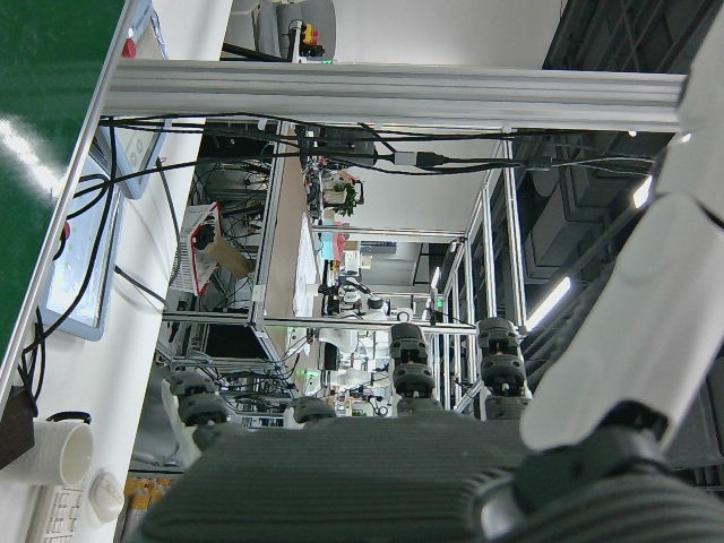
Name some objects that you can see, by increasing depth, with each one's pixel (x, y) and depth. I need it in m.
green board: [53, 53], 0.343 m
white cup: [61, 454], 0.691 m
white keyboard: [57, 511], 0.791 m
white computer mouse: [106, 498], 0.954 m

